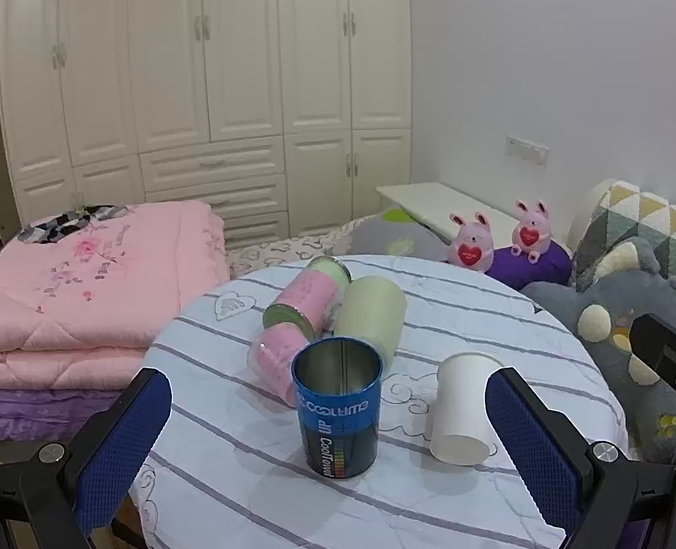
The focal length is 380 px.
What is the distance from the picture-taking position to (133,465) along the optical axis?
7.9cm

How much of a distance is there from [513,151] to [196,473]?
1620 millimetres

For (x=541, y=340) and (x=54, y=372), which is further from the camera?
(x=54, y=372)

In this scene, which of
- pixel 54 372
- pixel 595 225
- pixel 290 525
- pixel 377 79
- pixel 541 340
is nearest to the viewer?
pixel 290 525

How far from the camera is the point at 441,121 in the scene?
189.3 cm

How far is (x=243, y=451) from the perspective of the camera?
1.028 ft

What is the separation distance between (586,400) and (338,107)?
199.9 centimetres

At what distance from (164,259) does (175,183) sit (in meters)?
0.998

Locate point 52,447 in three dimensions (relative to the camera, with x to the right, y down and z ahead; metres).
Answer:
(-0.065, 0.041, 0.062)

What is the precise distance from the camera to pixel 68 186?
1.637 m

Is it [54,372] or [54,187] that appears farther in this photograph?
[54,187]

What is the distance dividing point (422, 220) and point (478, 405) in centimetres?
131.6

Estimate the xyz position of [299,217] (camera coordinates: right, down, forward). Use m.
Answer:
(-0.223, -0.333, 2.202)

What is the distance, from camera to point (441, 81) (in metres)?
1.790

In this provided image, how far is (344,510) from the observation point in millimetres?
261

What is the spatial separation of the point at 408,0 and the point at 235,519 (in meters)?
2.450

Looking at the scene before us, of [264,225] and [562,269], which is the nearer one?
[562,269]

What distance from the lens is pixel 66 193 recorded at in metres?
1.646

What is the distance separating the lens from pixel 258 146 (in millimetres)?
1951

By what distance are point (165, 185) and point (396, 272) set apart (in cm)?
166.5

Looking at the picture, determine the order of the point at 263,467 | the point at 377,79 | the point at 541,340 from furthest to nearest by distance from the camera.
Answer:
the point at 377,79
the point at 541,340
the point at 263,467

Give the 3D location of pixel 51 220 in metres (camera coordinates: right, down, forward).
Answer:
(-1.184, -0.214, 1.243)

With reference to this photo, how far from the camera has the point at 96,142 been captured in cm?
161.2
